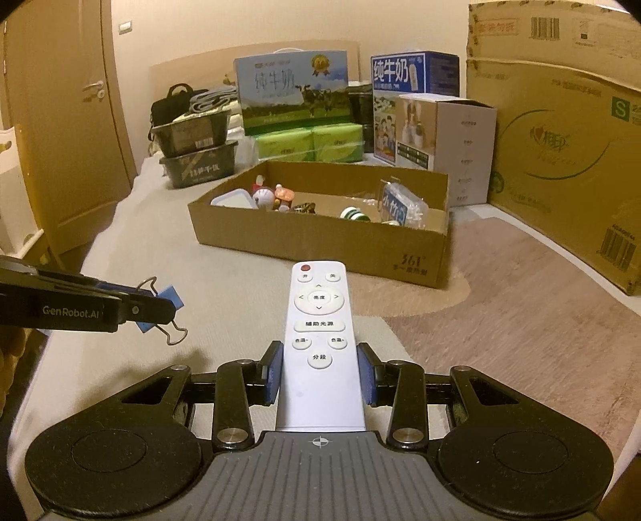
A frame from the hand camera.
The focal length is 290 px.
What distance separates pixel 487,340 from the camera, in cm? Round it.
It's 24 centimeters away.
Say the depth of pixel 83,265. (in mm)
It's about 418 millimeters away.
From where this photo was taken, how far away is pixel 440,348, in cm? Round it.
Its depth is about 24 centimeters.
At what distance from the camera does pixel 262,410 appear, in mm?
The depth is 206 millimeters.
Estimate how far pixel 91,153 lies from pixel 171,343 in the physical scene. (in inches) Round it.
Around 74 inches.
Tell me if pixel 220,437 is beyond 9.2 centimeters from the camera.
no
